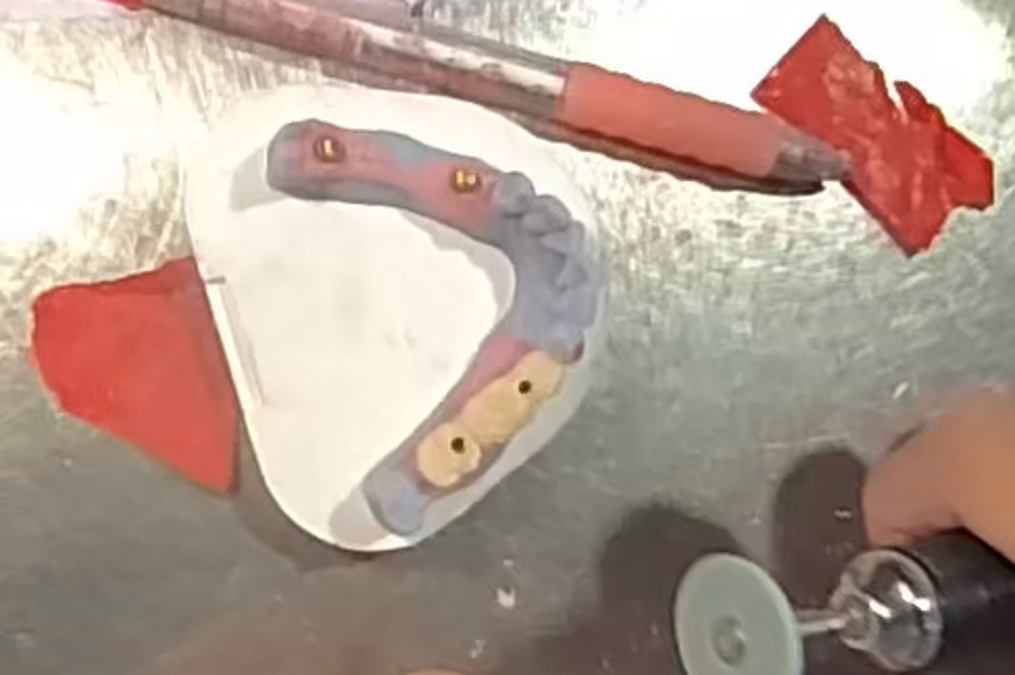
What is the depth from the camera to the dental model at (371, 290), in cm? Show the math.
Edges: (386, 91), (386, 553)
Real size parallel to the image plane: about 8.0 cm
Apparent size = 553 - 91 = 462 px
Focal length: about 1270 px
Distance = focal length * real size / apparent size = 1270 * 8.0 / 462 = 22.0 cm
